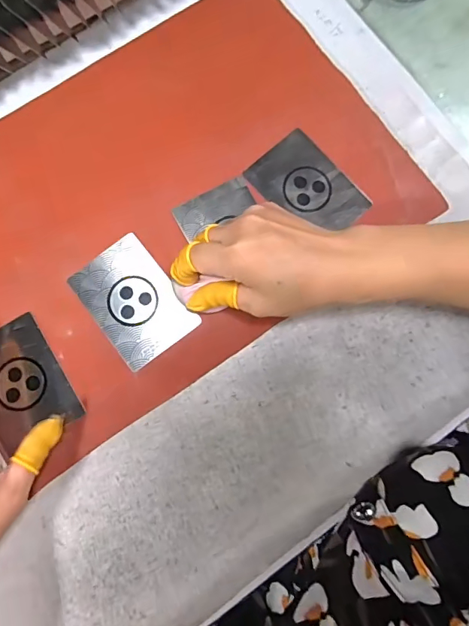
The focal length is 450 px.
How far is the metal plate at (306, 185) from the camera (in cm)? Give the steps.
Endpoints: (271, 148), (348, 227)
Physical size ≈ 8.7 cm
Apparent size = √((348 − 271)² + (227 − 148)²) = 110 px
Depth = focal length × physical size ÷ apparent size = 450 × 8.7 ÷ 110 = 35.6 cm
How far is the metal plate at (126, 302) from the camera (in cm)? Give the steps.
Endpoints: (98, 255), (169, 348)
Physical size ≈ 8.8 cm
Apparent size = √((169 − 98)² + (348 − 255)²) = 117 px
Depth = focal length × physical size ÷ apparent size = 450 × 8.8 ÷ 117 = 33.8 cm
